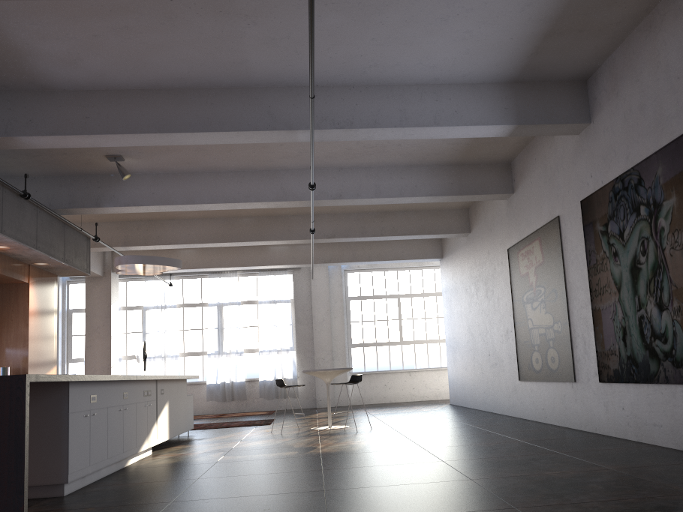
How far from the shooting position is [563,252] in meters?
8.32

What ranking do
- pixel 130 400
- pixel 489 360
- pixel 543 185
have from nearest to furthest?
pixel 130 400
pixel 543 185
pixel 489 360

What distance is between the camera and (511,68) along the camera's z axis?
7.08 meters

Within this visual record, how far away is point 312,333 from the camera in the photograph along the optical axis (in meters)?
18.2

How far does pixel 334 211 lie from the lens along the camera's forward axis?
1285cm

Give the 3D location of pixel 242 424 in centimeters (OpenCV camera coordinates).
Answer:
(-189, 322, 1266)

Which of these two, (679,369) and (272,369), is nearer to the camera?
(679,369)

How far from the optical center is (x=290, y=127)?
284 inches

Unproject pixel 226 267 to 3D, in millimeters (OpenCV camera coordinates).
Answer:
(-2680, 267, 15637)

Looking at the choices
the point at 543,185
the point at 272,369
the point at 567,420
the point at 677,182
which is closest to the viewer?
the point at 677,182

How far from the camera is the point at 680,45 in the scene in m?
5.58

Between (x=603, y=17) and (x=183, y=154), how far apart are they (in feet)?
18.6

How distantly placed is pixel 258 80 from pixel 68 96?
6.54ft

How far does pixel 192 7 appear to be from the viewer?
18.8 feet

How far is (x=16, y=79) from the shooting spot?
6913 mm

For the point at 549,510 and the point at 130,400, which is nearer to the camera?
the point at 549,510

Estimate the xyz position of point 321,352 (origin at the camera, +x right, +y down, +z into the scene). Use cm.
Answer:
(-53, 263, 1797)

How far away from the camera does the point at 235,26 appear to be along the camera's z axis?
19.9 feet

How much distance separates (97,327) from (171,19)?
423 inches

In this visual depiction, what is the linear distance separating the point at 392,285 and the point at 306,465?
41.6 feet

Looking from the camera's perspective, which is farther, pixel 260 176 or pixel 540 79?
pixel 260 176

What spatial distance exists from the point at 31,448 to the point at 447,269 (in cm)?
1123

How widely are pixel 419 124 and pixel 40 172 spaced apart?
5.77 m
